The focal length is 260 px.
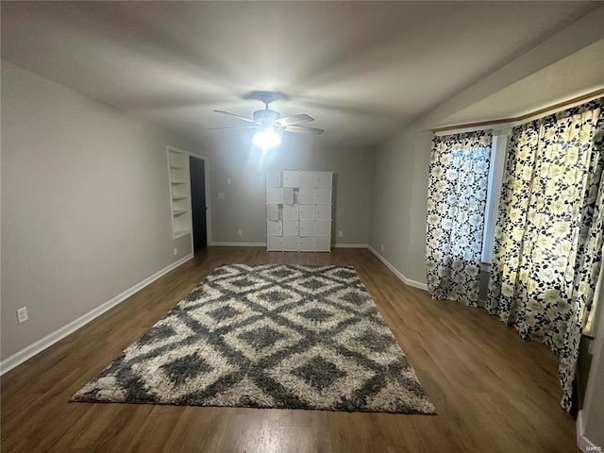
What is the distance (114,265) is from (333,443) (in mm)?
3036

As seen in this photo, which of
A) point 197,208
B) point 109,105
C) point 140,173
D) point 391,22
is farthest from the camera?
point 197,208

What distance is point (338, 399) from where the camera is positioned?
1742mm

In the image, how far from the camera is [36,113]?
85.4 inches

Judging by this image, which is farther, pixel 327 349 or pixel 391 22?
pixel 327 349

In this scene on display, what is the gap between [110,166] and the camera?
3.03m

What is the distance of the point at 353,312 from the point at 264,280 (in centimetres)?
150

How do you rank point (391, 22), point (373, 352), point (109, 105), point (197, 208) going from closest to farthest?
point (391, 22), point (373, 352), point (109, 105), point (197, 208)

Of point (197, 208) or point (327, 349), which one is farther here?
point (197, 208)

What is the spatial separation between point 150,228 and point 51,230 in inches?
60.3

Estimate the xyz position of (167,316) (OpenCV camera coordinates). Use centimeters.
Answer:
(-147, 98, 282)

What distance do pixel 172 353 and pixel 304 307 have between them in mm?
1441

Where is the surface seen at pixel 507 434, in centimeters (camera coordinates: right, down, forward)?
(122, 124, 154)

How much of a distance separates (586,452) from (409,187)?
306 cm

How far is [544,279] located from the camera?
7.93 ft

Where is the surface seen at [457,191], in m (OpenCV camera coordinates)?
(1.92, -0.44, 3.19)

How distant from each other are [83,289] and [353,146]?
518cm

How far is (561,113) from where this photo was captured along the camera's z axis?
227 cm

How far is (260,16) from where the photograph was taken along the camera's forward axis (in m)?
1.41

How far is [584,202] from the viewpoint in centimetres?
184

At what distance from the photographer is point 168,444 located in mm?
1443

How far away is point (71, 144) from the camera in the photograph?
250 centimetres

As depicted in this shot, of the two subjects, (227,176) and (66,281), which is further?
(227,176)
